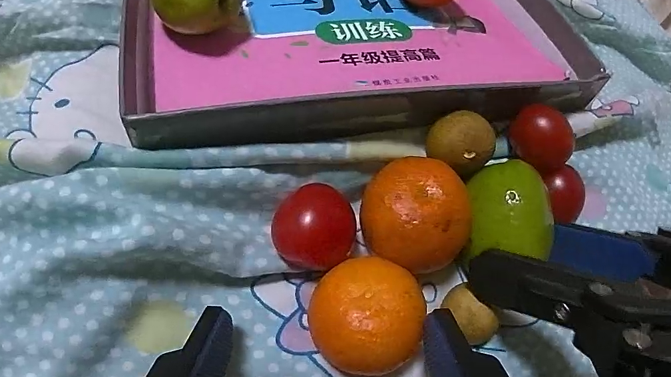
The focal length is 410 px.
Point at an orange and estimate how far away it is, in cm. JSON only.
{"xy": [367, 306], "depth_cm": 11.7}
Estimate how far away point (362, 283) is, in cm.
12.0
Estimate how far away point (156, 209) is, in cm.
12.1
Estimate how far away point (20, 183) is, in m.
0.109
